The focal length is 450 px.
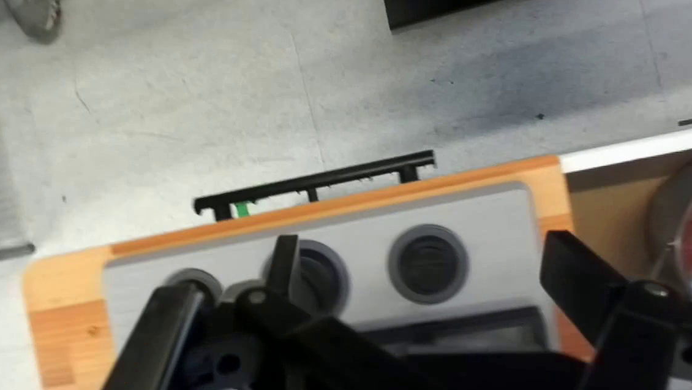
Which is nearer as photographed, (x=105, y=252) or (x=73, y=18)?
(x=105, y=252)

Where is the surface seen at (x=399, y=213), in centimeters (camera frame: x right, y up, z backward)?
(3.3, -1.2, -27.9)

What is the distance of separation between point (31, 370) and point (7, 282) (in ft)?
0.688

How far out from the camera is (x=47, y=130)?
100.0 cm

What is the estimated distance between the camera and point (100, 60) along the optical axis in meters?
0.969

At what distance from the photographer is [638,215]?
34.9 cm

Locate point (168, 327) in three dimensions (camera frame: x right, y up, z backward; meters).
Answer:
(-0.038, -0.028, -0.097)

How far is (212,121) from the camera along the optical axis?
0.926 m

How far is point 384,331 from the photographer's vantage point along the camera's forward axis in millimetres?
279

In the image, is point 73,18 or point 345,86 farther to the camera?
point 73,18

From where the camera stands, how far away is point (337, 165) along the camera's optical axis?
886 millimetres

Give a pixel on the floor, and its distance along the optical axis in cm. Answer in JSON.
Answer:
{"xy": [202, 103], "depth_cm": 92.9}

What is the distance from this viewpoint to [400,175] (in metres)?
0.349

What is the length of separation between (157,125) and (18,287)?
516 mm

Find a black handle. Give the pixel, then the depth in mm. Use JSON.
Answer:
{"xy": [325, 179], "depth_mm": 349}

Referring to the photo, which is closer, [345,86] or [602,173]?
[602,173]

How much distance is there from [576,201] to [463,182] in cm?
12.8

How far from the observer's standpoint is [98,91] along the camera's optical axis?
97.2 centimetres

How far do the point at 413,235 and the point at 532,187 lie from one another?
0.080 m
